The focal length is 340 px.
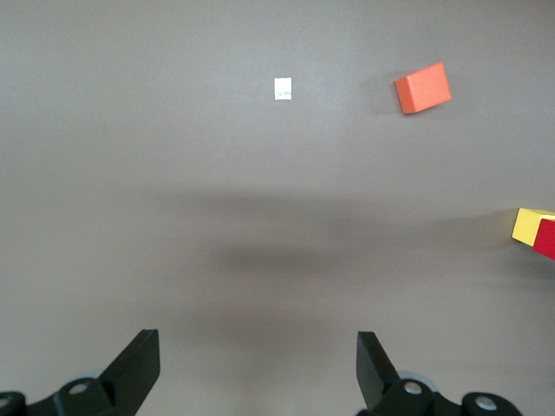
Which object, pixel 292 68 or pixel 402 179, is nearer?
pixel 292 68

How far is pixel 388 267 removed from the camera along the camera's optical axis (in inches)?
21.36

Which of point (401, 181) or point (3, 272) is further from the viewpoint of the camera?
point (3, 272)

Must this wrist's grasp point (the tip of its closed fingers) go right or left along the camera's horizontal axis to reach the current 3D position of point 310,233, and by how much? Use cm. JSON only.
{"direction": "right", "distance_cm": 5.7}

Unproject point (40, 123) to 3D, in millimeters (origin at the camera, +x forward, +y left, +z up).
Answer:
(492, 355, 131)

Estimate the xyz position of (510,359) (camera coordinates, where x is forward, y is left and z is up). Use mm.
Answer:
(579, -400, -257)

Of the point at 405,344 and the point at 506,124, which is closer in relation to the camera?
the point at 506,124

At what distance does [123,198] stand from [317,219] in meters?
0.303

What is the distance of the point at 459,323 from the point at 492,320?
57mm

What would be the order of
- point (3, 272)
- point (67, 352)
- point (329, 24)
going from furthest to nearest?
point (67, 352)
point (3, 272)
point (329, 24)

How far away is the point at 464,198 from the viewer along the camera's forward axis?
0.515m

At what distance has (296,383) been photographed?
596mm

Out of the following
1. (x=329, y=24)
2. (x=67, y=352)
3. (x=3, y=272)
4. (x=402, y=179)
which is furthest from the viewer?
(x=67, y=352)

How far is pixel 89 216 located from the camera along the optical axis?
0.526m

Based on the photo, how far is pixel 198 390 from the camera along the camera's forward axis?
60.2cm

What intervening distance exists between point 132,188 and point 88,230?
0.339 feet

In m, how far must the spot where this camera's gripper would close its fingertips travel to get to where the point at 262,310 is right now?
0.412

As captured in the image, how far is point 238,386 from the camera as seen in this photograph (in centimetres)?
59.9

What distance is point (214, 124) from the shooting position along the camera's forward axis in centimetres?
49.1

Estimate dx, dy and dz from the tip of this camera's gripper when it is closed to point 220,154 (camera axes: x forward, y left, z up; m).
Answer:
(0.338, 0.078, 0.147)

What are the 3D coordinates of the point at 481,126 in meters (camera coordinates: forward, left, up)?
(0.489, -0.296, 0.126)

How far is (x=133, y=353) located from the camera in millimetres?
127

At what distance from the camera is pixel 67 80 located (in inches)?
18.80

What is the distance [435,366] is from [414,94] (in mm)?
459

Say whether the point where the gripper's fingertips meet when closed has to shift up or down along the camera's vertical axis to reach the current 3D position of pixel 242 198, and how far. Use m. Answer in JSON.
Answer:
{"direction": "up", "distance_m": 0.083}

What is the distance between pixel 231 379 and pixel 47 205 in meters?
0.421

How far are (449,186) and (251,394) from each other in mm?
492
